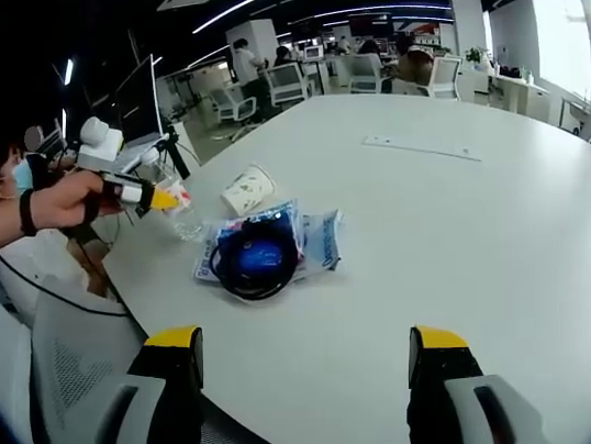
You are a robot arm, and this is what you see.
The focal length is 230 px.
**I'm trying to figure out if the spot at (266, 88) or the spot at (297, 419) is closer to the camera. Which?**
The nearer one is the spot at (297, 419).

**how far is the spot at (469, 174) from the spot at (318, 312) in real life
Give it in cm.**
About 38.1 centimeters.

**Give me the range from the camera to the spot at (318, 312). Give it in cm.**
Maybe 23.6 centimeters.

